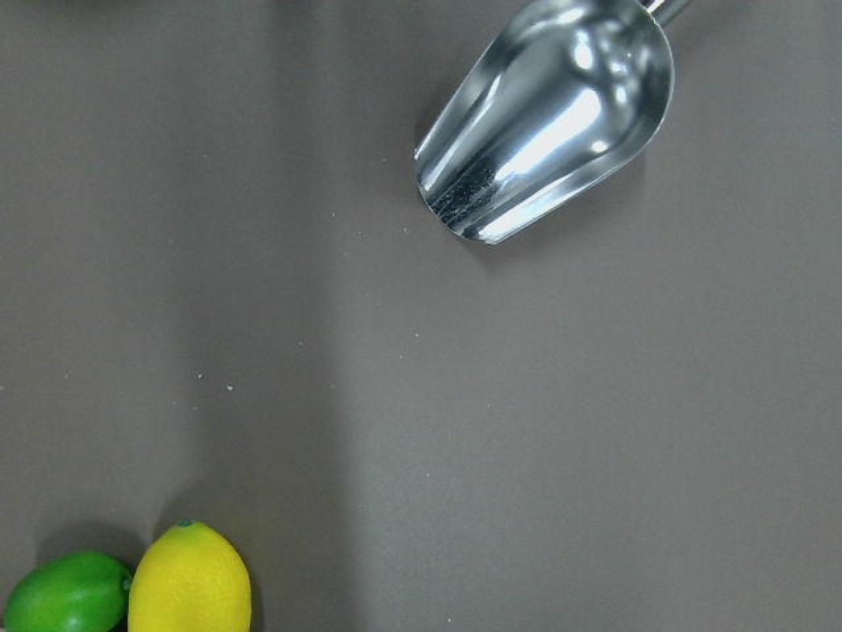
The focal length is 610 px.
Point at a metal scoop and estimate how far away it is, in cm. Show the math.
Pixel: (566, 98)
Endpoints: (488, 47), (626, 163)
Apparent size = √((626 − 488)² + (163 − 47)²) = 180 px
Physical size ≈ 9.5 cm
Distance from the camera = focal length × physical size ÷ apparent size = 610 × 9.5 ÷ 180 = 32.2 cm
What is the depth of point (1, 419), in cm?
37.5
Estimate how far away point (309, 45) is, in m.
0.35
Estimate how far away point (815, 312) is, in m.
0.36
